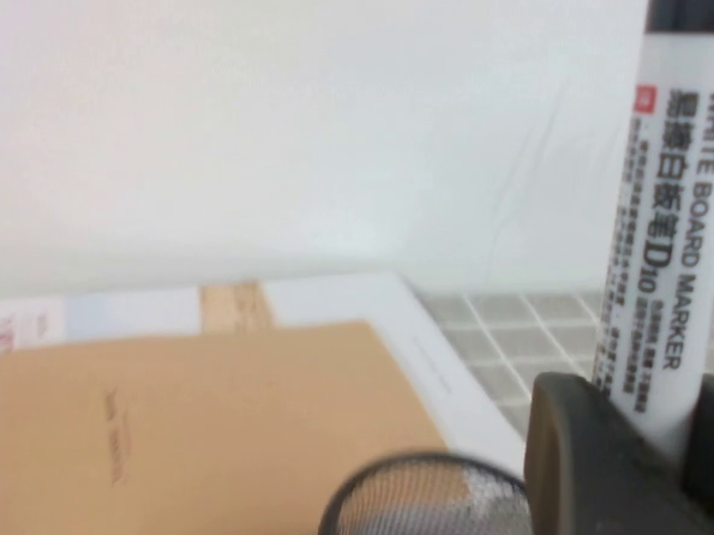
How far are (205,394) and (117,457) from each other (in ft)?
0.204

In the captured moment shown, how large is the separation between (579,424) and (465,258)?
453 mm

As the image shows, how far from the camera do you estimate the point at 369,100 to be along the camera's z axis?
1.491 ft

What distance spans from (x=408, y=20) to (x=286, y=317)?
0.202m

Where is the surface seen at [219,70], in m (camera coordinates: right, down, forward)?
(-0.080, -0.114, 0.422)

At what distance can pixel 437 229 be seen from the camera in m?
0.523

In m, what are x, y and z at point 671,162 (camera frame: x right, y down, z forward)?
(0.039, -0.013, 0.092)

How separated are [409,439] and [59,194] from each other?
25.5 cm

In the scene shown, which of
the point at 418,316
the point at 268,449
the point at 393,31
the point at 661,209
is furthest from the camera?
the point at 418,316

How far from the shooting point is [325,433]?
383 mm

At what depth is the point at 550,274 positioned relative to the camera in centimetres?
57.0

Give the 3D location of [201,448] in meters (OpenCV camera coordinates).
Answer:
(-0.078, 0.090, 0.362)

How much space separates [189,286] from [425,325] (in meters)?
0.166

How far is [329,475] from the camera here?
1.174 ft

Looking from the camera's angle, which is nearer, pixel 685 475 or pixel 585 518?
pixel 585 518

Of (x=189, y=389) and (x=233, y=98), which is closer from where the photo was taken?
(x=189, y=389)

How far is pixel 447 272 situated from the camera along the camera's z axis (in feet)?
1.795

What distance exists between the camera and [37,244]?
1.495 ft

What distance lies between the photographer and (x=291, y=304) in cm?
49.9

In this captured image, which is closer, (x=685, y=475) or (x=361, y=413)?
(x=685, y=475)

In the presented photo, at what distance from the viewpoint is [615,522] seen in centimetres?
7.0

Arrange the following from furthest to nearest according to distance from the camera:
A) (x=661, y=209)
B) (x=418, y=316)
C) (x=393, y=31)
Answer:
(x=418, y=316)
(x=393, y=31)
(x=661, y=209)

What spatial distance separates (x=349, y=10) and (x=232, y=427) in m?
0.243
